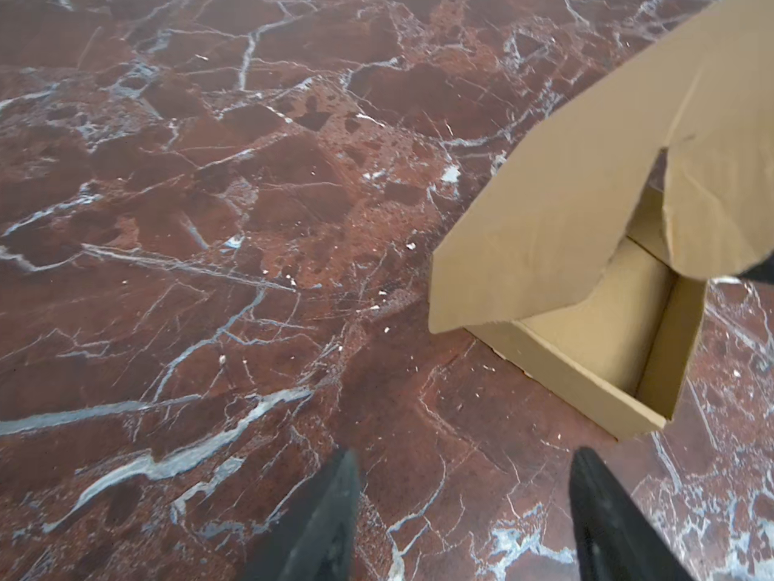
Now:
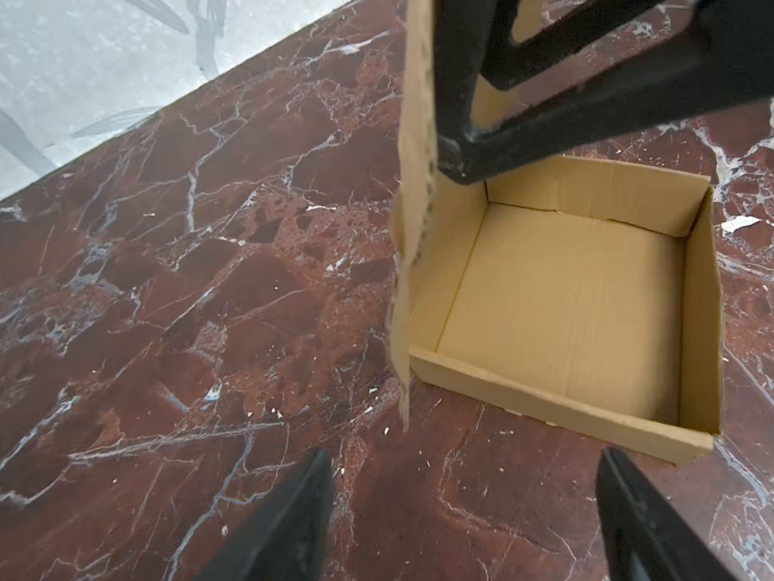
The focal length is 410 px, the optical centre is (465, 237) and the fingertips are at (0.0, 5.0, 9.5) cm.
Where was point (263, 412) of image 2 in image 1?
[278, 275]
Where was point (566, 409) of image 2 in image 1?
[554, 362]
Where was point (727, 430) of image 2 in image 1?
[665, 429]
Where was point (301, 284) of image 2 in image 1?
[337, 179]
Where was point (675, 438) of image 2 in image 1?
[637, 410]
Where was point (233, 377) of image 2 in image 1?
[256, 235]
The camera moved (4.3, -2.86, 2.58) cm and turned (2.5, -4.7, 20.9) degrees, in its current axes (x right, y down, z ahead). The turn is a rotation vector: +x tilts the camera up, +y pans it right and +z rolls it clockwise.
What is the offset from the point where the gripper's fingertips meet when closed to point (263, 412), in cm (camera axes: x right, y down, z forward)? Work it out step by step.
Same point in image 1: (278, 275)
Lens distortion: small
Corrected for the turn = (278, 275) rotated by (-2.5, 4.7, -20.9) degrees = (343, 348)
Shift in x = 343 - 263 = 80 px
Pixels from centre = 343 - 465 = -122 px
Depth = (focal length × move right - pixels from centre × move ahead) / shift = (410 × 4.3 - (-122) × 2.58) / 80 = (1763 - (-314.76)) / 80 = 2077.76 / 80 = 26.0 cm
Right of the camera ≈ -12.8 cm
Down from the camera ≈ 10.4 cm
From the fingertips = (right, down, depth) - fingertips = (-12.8, 10.4, 26.0) - (0.0, 5.0, 9.5) = (-12.8, 5.4, 16.5) cm
Would closing now pinch that exact spot? no
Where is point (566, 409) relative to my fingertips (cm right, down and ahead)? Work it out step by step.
Same point in image 1: (554, 362)
Lens distortion: small
Corrected for the turn = (554, 362) rotated by (-2.5, 4.7, -20.9) degrees = (635, 337)
Shift in y = 337 - 409 = -72 px
Pixels from centre = 337 - 237 = 100 px
Depth = (focal length × move down - pixels from centre × move ahead) / shift = (410 × (-2.86) - 100 × 2.58) / (-72) = (-1172.6 - 258) / (-72) = -1430.6 / (-72) = 19.9 cm
Right of the camera ≈ 4.9 cm
Down from the camera ≈ 7.8 cm
From the fingertips = (right, down, depth) - fingertips = (4.9, 7.8, 19.9) - (0.0, 5.0, 9.5) = (4.9, 2.8, 10.4) cm
Would closing now pinch that exact spot? no
